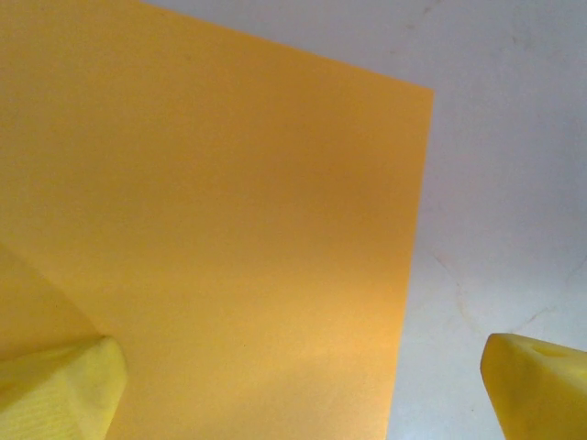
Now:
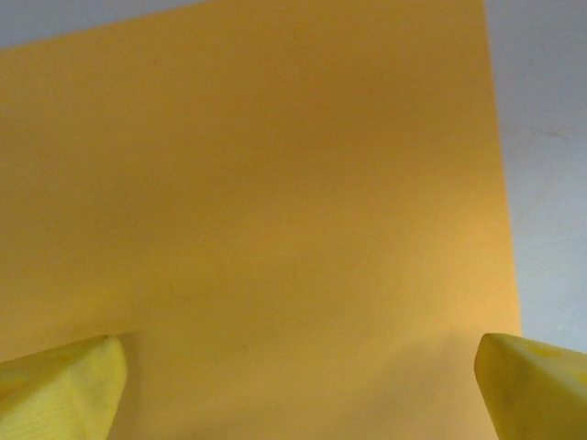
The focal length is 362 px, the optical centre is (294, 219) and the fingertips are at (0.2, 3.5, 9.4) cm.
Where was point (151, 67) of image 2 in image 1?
[183, 60]
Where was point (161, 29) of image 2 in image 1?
[207, 37]
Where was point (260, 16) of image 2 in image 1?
[285, 72]
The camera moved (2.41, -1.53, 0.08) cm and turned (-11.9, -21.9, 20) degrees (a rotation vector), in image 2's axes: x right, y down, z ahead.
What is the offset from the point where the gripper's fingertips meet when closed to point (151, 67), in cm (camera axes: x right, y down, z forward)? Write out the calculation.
Same point in image 1: (183, 60)
Lens distortion: small
Corrected for the turn = (183, 60) rotated by (11.9, 21.9, -20) degrees = (256, 4)
Disparity in x = 256 - 151 = 105 px
Pixels from centre = 256 - 294 = -38 px
Depth = (focal length * move right - pixels from centre * move ahead) / disparity = (362 * 2.41 - (-38) * 0.08) / 105 = (872.42 - (-3.04)) / 105 = 875.46 / 105 = 8.3 cm
Right of the camera = (x - centre x) * depth / focal length = (151 - 294) * 8.3 / 362 = -3.3 cm
Down from the camera = (y - centre y) * depth / focal length = (67 - 219) * 8.3 / 362 = -3.5 cm
From the fingertips = (right, down, depth) - fingertips = (-3.3, -3.5, 8.3) - (0.2, 3.5, 9.4) = (-3.5, -7.0, -1.1) cm
Between the fingers? no
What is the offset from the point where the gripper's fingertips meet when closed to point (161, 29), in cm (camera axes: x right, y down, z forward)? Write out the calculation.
Same point in image 1: (207, 37)
Lens distortion: small
Corrected for the turn = (207, 37) rotated by (11.9, 21.9, -20) degrees = (268, -34)
Disparity in x = 268 - 161 = 107 px
Pixels from centre = 268 - 294 = -26 px
Depth = (focal length * move right - pixels from centre * move ahead) / disparity = (362 * 2.41 - (-26) * 0.08) / 107 = (872.42 - (-2.08)) / 107 = 874.5 / 107 = 8.2 cm
Right of the camera = (x - centre x) * depth / focal length = (161 - 294) * 8.2 / 362 = -3.0 cm
Down from the camera = (y - centre y) * depth / focal length = (29 - 219) * 8.2 / 362 = -4.3 cm
From the fingertips = (right, down, depth) - fingertips = (-3.0, -4.3, 8.2) - (0.2, 3.5, 9.4) = (-3.2, -7.8, -1.2) cm
Between the fingers? no
